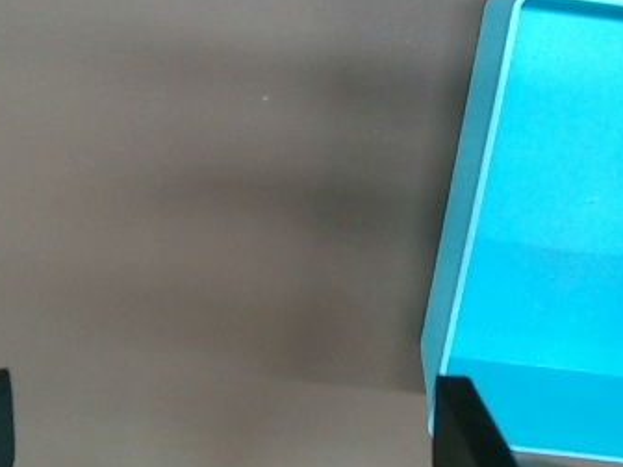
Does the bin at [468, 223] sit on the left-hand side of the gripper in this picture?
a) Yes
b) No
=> b
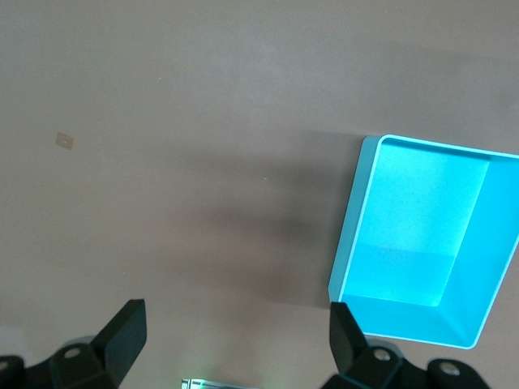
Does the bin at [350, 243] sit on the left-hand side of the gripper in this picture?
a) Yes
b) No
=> b
